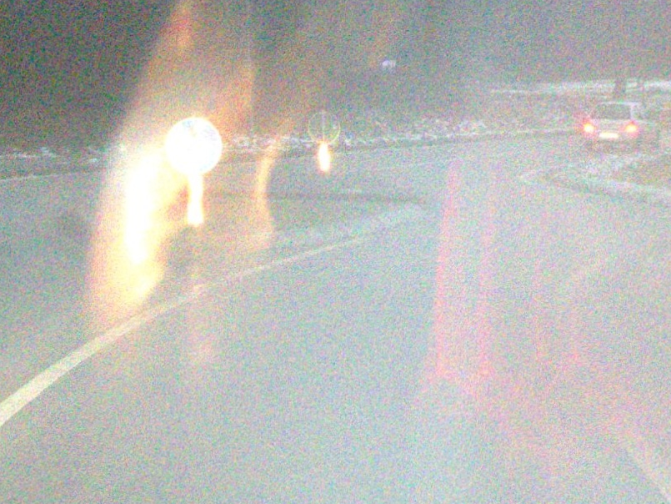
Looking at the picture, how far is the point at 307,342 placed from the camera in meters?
30.1

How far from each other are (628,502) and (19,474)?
251 centimetres

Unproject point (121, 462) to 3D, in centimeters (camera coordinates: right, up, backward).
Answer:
(-91, -89, -1221)

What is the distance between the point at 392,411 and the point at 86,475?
3019 millimetres

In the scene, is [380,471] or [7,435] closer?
[380,471]

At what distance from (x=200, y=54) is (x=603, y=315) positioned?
10.5m

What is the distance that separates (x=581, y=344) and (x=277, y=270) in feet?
25.8

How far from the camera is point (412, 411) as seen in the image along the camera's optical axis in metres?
14.1

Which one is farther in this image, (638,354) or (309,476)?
(638,354)

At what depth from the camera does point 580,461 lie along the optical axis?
12.2 metres

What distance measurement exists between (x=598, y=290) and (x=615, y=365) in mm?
6501

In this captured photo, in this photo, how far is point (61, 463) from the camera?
12042 millimetres

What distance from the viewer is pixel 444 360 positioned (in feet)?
56.4

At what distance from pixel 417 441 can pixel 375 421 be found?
0.82 metres

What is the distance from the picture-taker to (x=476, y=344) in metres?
18.4

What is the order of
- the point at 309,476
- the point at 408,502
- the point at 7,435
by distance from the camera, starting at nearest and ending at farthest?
the point at 408,502
the point at 309,476
the point at 7,435

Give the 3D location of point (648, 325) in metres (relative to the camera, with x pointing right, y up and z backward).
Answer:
(2.01, -0.47, -18.41)

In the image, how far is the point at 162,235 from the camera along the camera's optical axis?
98.7 feet

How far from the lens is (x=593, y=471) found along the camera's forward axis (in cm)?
1217

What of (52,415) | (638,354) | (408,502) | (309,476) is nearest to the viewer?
(408,502)

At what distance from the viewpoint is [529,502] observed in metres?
11.0

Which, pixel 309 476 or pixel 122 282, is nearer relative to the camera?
pixel 309 476

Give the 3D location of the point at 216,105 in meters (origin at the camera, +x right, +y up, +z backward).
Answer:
(-1.26, 1.53, -30.17)
